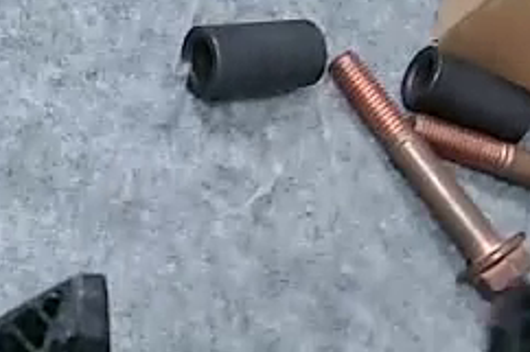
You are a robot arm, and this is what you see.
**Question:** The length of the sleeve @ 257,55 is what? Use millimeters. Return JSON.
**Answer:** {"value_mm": 39}

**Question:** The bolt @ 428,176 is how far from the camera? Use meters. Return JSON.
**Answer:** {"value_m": 0.27}

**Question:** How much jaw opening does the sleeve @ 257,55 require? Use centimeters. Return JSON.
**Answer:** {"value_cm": 2}

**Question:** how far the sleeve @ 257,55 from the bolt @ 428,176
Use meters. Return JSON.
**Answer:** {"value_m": 0.06}

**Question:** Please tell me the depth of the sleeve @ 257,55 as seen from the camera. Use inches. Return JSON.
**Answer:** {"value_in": 10}

